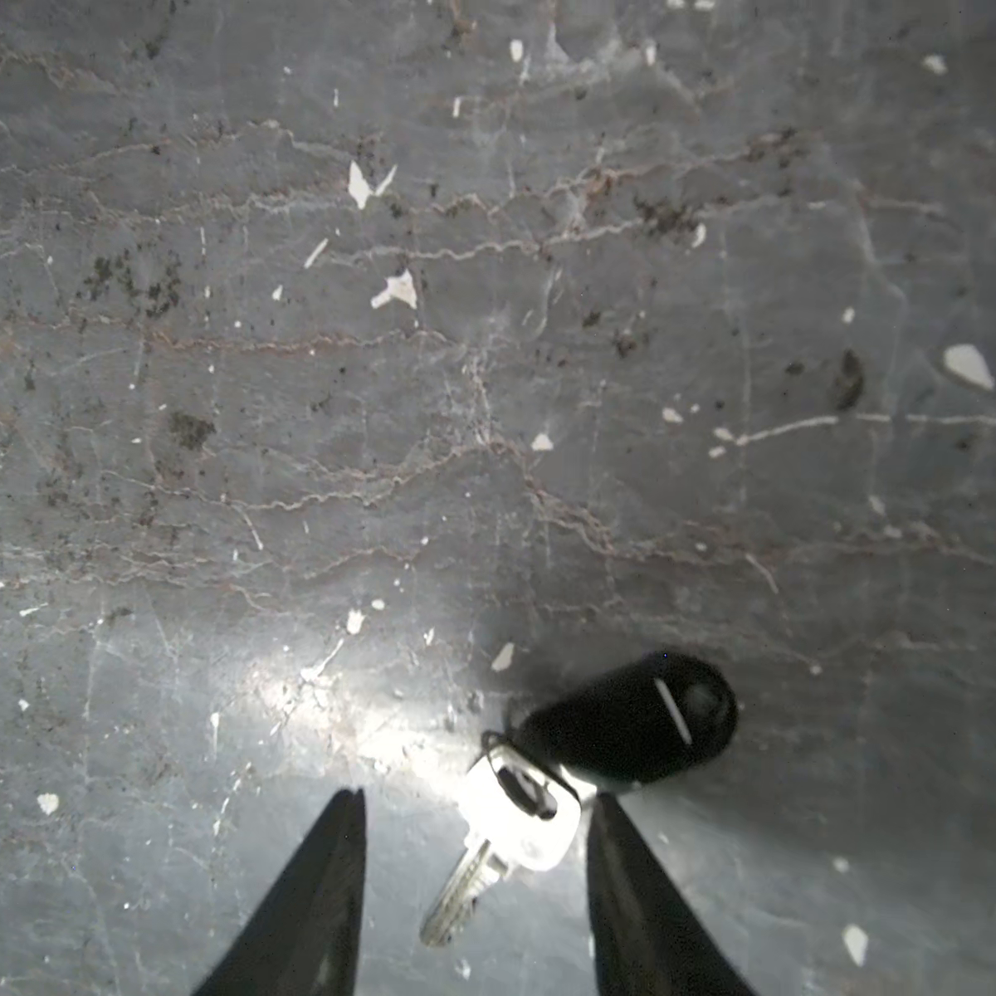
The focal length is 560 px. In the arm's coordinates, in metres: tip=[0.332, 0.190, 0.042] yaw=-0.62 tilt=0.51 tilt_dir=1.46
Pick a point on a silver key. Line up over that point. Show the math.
Silver key: pixel (510, 835)
Spot straight below the gripper: (506, 735)
Offset right in the picture ≈ 0.001 m
Offset up in the picture ≈ -0.022 m
Picture right, in the arm's axes = (cos(yaw), sin(yaw)) = (cos(-0.62), sin(-0.62)) = (0.814, -0.581)
Picture up, in the arm's axes = (-sin(yaw), cos(yaw)) = (0.581, 0.814)
Move = offset right × picture right + offset up × picture up = 0.001 × (0.814, -0.581) + (-0.022) × (0.581, 0.814) = (-0.012, -0.018) m
New position = tip + move = (0.332, 0.190) + (-0.012, -0.018) = (0.320, 0.172) m
Length of the move = √((-0.012)² + (-0.018)²) = 0.022 m
Already lined up (within 0.02 m)? 0.022 ≥ 0.02, so no
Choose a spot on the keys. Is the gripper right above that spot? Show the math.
Keys: pixel (627, 726)
Spot straight below the gripper: (506, 735)
Offset right in the picture ≈ 0.026 m
Offset up in the picture ≈ 0.005 m
Picture right, in the arm's axes = (cos(yaw), sin(yaw)) = (cos(-0.62), sin(-0.62)) = (0.814, -0.581)
Picture up, in the arm's axes = (-sin(yaw), cos(yaw)) = (0.581, 0.814)
Move = offset right × picture right + offset up × picture up = 0.026 × (0.814, -0.581) + 0.005 × (0.581, 0.814) = (0.024, -0.011) m
New position = tip + move = (0.332, 0.190) + (0.024, -0.011) = (0.356, 0.179) m
Length of the move = √(0.024² + (-0.011)²) = 0.026 m
Lined up (within 0.02 m)? 0.026 ≥ 0.02, so no
